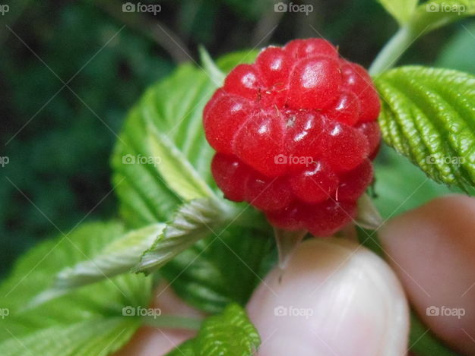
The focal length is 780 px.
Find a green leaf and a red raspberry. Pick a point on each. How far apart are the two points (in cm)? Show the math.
Green leaf: pixel (167, 192), depth ≈ 8.1 cm
Red raspberry: pixel (296, 136), depth ≈ 6.2 cm
Offset in the image plane ≈ 1.3 cm
Depth offset = 8.1 - 6.2 = 1.9 cm
Distance = sqrt(offset in the image plane^2 + depth offset^2) = sqrt(1.3^2 + 1.9^2) = 2.3 cm
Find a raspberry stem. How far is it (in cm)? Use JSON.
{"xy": [393, 50], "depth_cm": 7.1}
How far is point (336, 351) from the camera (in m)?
0.072
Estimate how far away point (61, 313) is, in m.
0.083
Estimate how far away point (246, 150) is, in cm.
6.2
